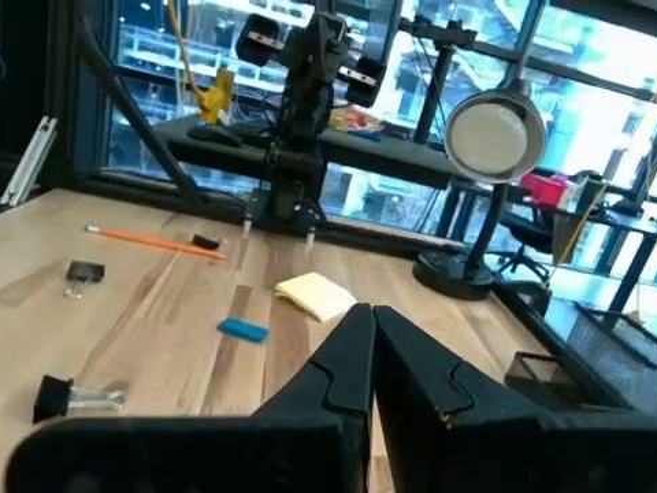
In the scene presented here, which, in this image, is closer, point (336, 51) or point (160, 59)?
point (336, 51)

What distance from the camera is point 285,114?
0.676m

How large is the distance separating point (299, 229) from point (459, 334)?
31.6 cm

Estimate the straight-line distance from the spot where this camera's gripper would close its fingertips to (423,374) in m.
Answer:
0.040

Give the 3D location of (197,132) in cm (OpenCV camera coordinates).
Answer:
(-30.7, -26.8, 105.0)

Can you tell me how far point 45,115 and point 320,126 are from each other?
0.408m

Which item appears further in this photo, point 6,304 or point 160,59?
point 160,59

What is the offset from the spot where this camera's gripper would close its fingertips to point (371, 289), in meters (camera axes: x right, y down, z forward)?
(0.049, 0.041, 0.513)

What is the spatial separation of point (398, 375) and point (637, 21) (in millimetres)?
4075

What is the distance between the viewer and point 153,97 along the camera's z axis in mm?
3294

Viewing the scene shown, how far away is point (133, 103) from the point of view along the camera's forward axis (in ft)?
2.236

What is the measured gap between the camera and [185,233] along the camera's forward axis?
649mm

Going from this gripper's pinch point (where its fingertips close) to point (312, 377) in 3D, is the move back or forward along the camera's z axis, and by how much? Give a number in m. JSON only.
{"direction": "back", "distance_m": 0.040}

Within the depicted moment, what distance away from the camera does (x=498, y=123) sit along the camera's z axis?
544mm

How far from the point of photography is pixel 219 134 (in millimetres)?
1044

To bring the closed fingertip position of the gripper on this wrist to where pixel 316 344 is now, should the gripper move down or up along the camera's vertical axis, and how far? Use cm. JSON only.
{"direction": "down", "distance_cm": 8.1}

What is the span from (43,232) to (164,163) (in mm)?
223

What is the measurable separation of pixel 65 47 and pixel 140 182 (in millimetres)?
219

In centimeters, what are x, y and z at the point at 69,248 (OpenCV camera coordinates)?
(-30.4, 0.3, 52.3)

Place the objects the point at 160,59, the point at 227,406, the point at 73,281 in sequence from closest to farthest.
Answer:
1. the point at 227,406
2. the point at 73,281
3. the point at 160,59

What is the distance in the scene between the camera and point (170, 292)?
19.05 inches

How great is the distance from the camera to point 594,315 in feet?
1.455

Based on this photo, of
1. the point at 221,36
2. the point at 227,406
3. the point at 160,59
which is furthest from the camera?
the point at 160,59

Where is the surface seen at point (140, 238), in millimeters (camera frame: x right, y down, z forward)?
(-248, -10, 589)

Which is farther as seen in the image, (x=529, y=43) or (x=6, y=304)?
(x=529, y=43)

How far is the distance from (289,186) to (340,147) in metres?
0.329

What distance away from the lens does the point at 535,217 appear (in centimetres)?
332.7
